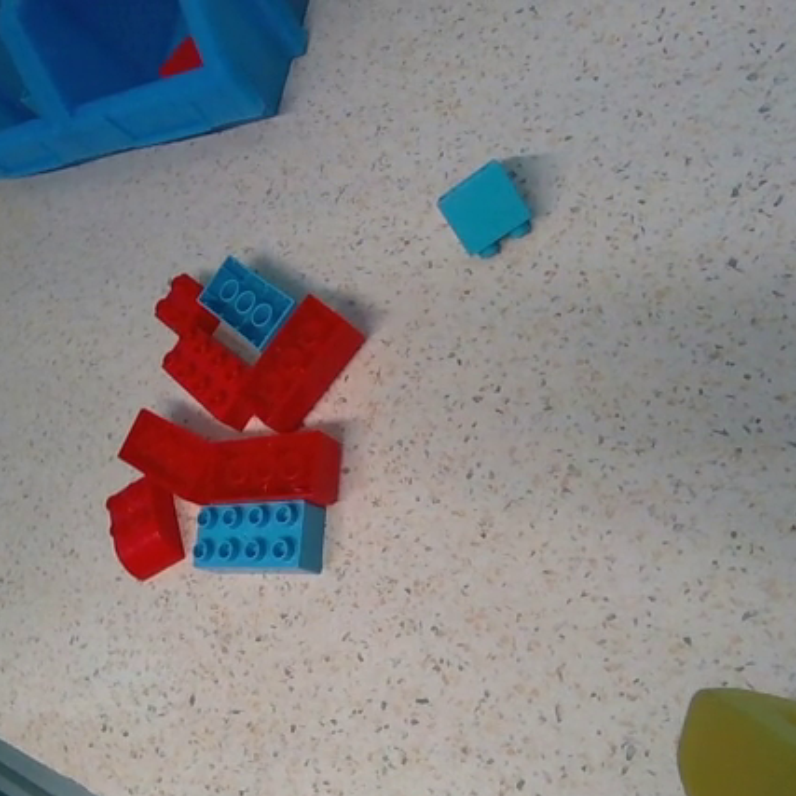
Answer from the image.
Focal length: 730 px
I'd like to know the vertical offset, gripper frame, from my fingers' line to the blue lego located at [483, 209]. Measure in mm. 27 up
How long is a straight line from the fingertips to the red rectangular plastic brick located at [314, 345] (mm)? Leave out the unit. 277
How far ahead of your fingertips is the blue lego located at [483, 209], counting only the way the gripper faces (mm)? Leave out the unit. 268
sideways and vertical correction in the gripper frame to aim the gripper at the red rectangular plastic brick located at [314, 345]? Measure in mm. 1 to the left, then 38 down
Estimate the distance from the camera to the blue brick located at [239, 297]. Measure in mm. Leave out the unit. 393
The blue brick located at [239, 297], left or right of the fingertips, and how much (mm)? 41 to the left
